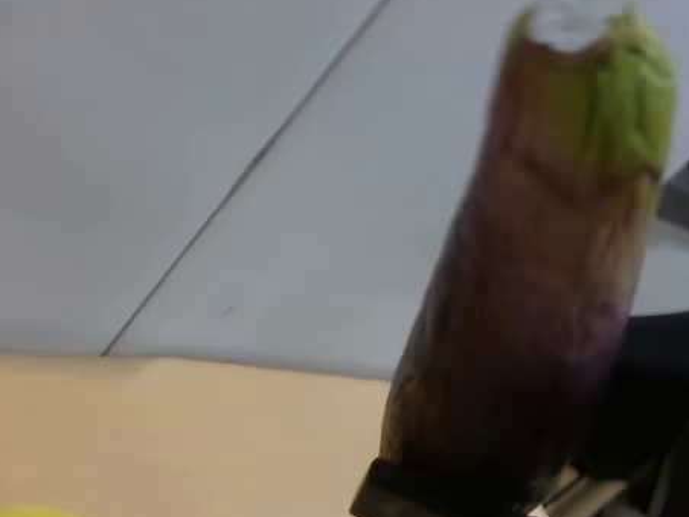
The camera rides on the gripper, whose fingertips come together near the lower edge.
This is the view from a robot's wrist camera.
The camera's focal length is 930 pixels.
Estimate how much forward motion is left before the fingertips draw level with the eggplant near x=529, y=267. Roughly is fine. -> Approx. 5 centimeters.
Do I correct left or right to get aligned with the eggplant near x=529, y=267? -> I'm going with right.
